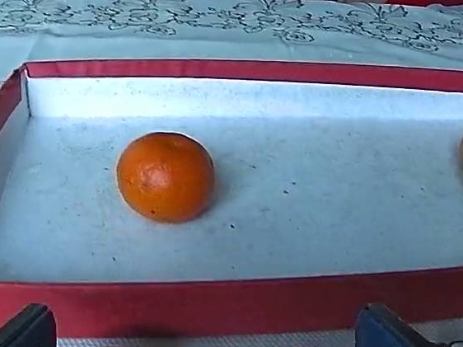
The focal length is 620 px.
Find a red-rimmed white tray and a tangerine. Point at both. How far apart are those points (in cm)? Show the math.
Red-rimmed white tray: pixel (343, 203), depth ≈ 30.0 cm
Tangerine: pixel (165, 173), depth ≈ 26.3 cm
Gap in the image plane ≈ 8.7 cm
Depth gap = 30.0 - 26.3 = 3.7 cm
Total distance = √(gap in the image plane² + depth gap²) = √(8.7² + 3.7²) = 9.5 cm
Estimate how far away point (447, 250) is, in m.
0.270
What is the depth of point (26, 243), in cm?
25.9
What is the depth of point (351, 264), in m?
0.260
